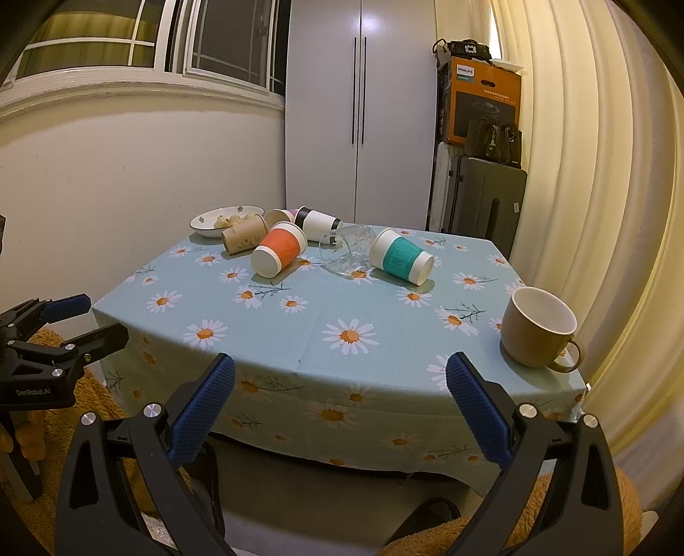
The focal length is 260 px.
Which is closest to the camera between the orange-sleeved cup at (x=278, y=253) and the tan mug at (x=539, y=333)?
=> the tan mug
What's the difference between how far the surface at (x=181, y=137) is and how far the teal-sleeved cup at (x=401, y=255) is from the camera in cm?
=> 34.7 centimeters
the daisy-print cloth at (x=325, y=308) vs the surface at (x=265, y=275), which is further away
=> the surface at (x=265, y=275)
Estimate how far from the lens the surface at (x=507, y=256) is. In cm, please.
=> 120.5 centimeters
